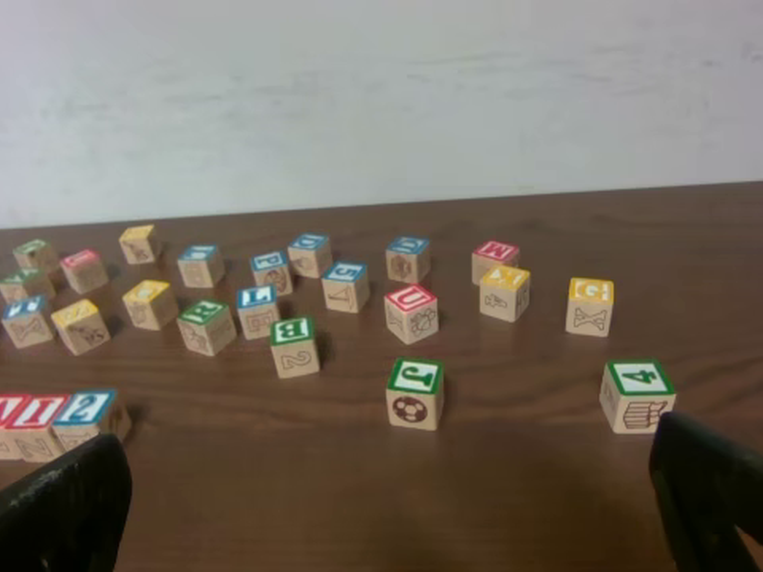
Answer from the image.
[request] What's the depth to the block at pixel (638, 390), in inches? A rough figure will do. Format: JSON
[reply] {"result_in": 11}
